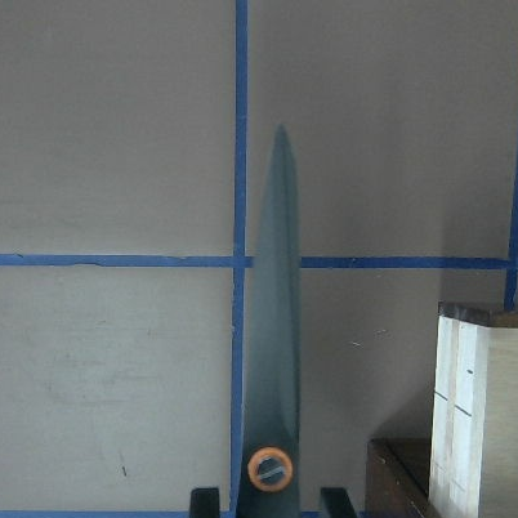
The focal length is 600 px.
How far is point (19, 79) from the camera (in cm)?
49.8
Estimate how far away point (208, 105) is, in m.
0.50
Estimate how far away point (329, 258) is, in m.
0.52
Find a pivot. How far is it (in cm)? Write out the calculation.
Location: (272, 467)
Edge pixels: (267, 447), (273, 493)
Size in pixels = sqrt((273 - 267)^2 + (493 - 447)^2) = 46 px
True size: about 1.1 cm
Depth = focal length * true size / size in pixels = 600 * 1.1 / 46 = 14.3 cm
